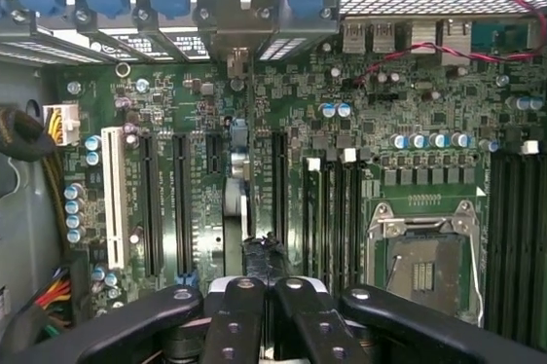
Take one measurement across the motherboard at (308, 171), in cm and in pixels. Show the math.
Real size ≈ 27.6 cm
Opposite edges: (64, 165), (491, 176)
Size in the image = sqrt((491 - 64)^2 + (176 - 165)^2) = 427 px
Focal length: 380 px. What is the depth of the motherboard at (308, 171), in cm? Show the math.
Depth = focal length * real size / size in the image = 380 * 27.6 / 427 = 24.6 cm
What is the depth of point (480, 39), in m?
0.237
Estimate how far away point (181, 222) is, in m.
0.245
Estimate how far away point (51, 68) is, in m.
0.231
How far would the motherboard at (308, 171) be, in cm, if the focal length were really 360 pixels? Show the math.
Depth = focal length * real size / size in the image = 360 * 27.6 / 427 = 23.3 cm
